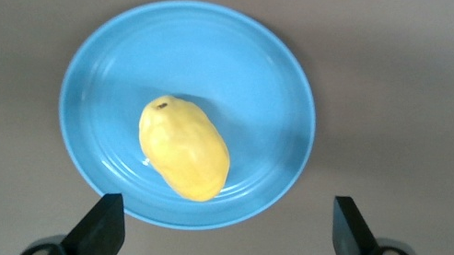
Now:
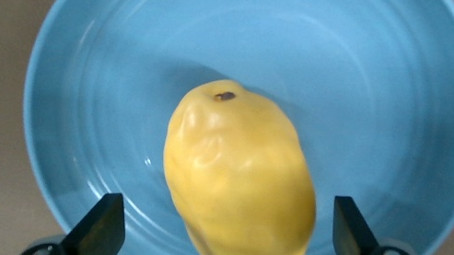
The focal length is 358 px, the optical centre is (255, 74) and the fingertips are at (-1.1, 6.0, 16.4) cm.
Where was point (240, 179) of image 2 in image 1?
[176, 146]
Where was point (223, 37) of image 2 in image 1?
[160, 71]
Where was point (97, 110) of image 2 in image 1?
[100, 118]
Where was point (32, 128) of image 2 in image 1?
[65, 125]
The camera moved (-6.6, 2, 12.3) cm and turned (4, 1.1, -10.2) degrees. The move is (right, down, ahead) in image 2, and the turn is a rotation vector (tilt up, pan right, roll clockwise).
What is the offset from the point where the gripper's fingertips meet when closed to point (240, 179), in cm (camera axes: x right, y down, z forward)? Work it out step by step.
In image 1: (176, 146)
Lens distortion: small
With the camera's turn undone = (176, 146) rotated by (-4, -1.1, 10.2) degrees = (154, 157)
Shift in x = 154 − 240 = -86 px
Pixels from centre = 154 − 255 = -101 px
Depth = (focal length × move right − pixels from centre × move ahead) ÷ shift = (358 × (-6.6) − (-101) × 12.3) ÷ (-86) = (-2362.8 − (-1242.3)) ÷ (-86) = -1120.5 ÷ (-86) = 13.0 cm
Right of the camera = (x − centre x) × depth ÷ focal length = (240 − 255) × 13.0 ÷ 358 = -0.5 cm
Down from the camera = (y − centre y) × depth ÷ focal length = (179 − 74) × 13.0 ÷ 358 = 3.8 cm
From the fingertips = (right, down, depth) − fingertips = (-0.5, 3.8, 13.0) − (-1.1, 6.0, 16.4) = (0.6, -2.2, -3.4) cm
Would the fingertips close on that exact spot? no
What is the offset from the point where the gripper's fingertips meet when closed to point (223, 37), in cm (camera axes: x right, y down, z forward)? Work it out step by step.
In image 1: (160, 71)
Lens distortion: small
With the camera's turn undone = (160, 71) rotated by (-4, -1.1, 10.2) degrees = (152, 78)
Shift in x = 152 − 223 = -71 px
Pixels from centre = 152 − 255 = -103 px
Depth = (focal length × move right − pixels from centre × move ahead) ÷ shift = (358 × (-6.6) − (-103) × 12.3) ÷ (-71) = (-2362.8 − (-1266.9)) ÷ (-71) = -1095.9 ÷ (-71) = 15.4 cm
Right of the camera = (x − centre x) × depth ÷ focal length = (223 − 255) × 15.4 ÷ 358 = -1.4 cm
Down from the camera = (y − centre y) × depth ÷ focal length = (37 − 74) × 15.4 ÷ 358 = -1.6 cm
From the fingertips = (right, down, depth) − fingertips = (-1.4, -1.6, 15.4) − (-1.1, 6.0, 16.4) = (-0.3, -7.6, -1.0) cm
Would the fingertips close on that exact spot? no
